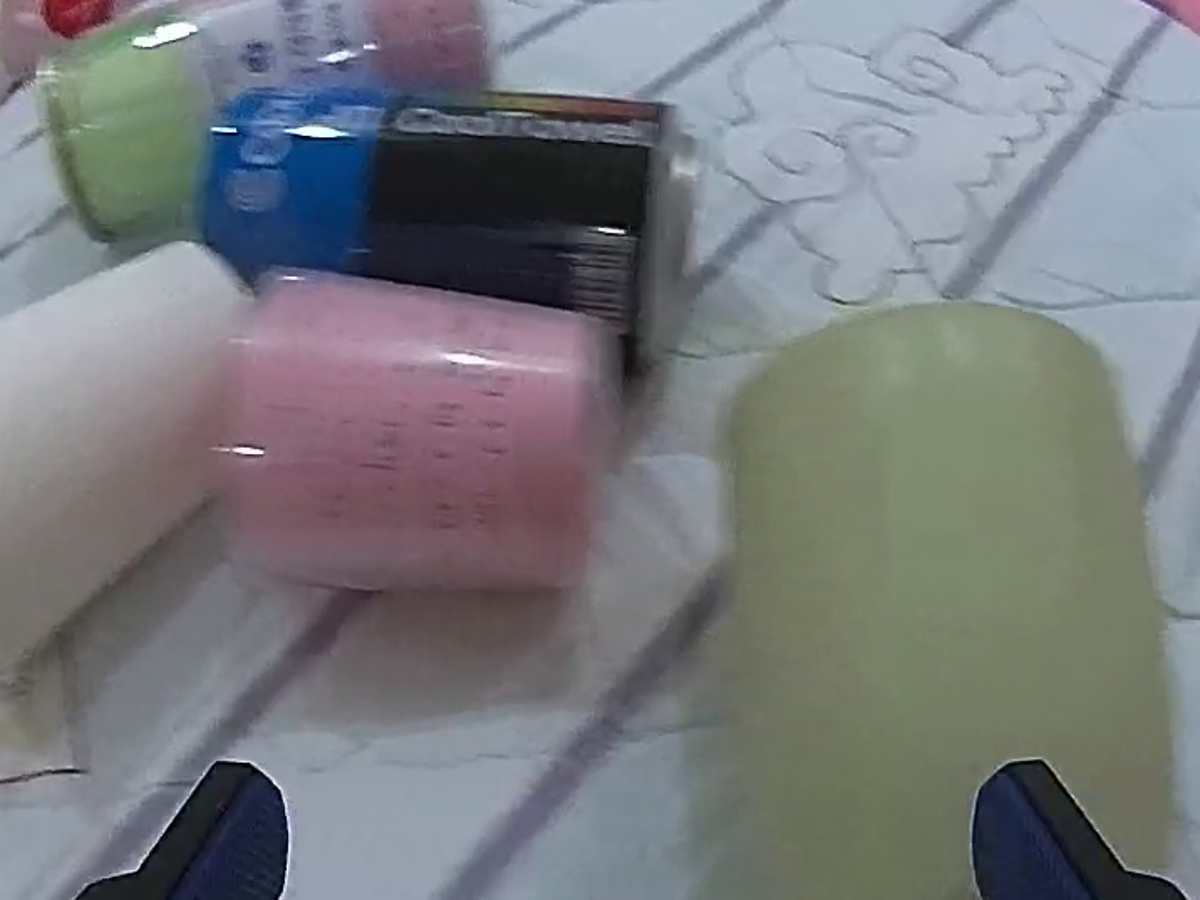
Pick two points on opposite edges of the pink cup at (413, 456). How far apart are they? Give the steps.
True size ≈ 5.8 cm
Edge pixels: (399, 592), (432, 290)
Size in the image = √((432 - 399)² + (592 - 290)²) = 304 px
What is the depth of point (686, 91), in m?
0.322
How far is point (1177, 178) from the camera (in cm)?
29.2
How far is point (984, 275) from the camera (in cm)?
26.6
